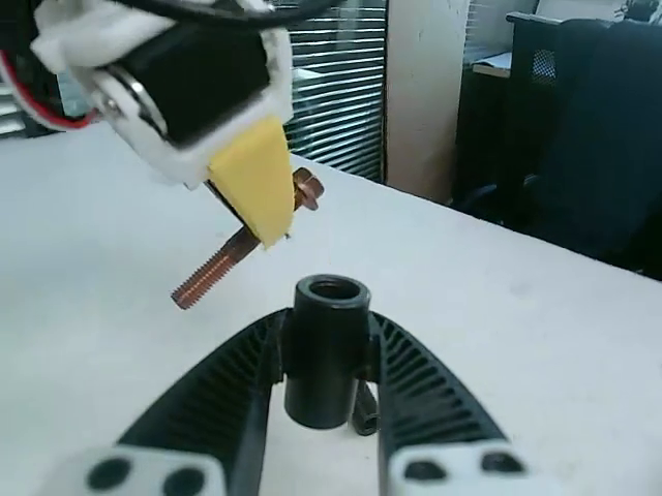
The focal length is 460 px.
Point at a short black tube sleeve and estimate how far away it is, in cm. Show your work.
Position in the image: (329, 355)
Edge pixels: (324, 429), (327, 274)
Size in the image = √((327 − 324)² + (429 − 274)²) = 155 px
Actual size ≈ 4.4 cm
Depth = focal length × actual size ÷ size in the image = 460 × 4.4 ÷ 155 = 13.1 cm
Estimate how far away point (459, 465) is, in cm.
7.7
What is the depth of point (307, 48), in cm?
130.7
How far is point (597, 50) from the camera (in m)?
0.54
